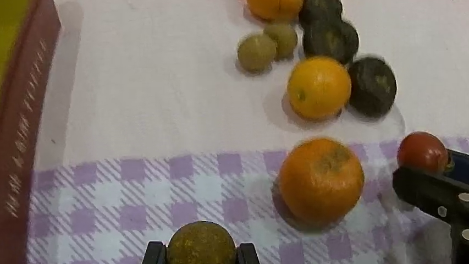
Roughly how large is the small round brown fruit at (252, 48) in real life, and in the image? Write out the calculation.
Real size ~ 2.3 cm
Edges: (243, 39), (269, 65)
Apparent size = sqrt((269 - 243)**2 + (65 - 39)**2) = 37 px
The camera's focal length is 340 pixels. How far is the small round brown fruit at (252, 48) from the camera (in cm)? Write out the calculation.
Depth = focal length * real size / apparent size = 340 * 2.3 / 37 = 21.1 cm
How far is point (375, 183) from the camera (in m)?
0.174
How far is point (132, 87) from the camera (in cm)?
20.3
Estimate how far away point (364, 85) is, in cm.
18.2
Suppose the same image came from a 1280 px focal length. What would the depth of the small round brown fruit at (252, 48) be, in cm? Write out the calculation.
Depth = focal length * real size / apparent size = 1280 * 2.3 / 37 = 79.6 cm
